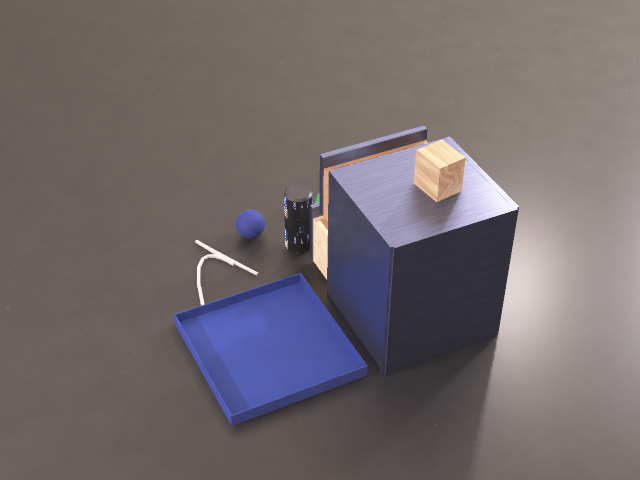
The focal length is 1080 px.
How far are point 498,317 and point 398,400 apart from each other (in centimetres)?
23.8

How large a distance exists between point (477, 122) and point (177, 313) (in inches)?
34.78

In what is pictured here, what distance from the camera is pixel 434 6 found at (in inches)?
111.38

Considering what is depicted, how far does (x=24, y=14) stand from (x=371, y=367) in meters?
1.49

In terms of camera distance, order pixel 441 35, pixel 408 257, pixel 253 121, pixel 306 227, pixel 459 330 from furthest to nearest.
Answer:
pixel 441 35 > pixel 253 121 > pixel 306 227 > pixel 459 330 > pixel 408 257

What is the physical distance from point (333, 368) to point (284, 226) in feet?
1.29

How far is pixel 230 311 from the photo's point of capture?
195.0cm

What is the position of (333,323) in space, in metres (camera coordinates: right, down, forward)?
(0.024, 0.148, 1.910)

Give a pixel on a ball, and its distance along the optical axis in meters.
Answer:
[250, 224], 2.071 meters

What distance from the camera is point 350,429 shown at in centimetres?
174.9

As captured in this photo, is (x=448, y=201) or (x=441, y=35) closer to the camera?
(x=448, y=201)

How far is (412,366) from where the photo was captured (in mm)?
1854

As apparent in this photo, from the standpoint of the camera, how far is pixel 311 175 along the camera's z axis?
89.24 inches

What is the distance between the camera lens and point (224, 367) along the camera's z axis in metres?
1.85

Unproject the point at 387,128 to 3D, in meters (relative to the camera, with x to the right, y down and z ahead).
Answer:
(0.150, -0.249, 2.401)

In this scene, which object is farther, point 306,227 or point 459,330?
point 306,227

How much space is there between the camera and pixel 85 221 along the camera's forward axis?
2.15 metres

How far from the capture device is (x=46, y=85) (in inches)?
99.39
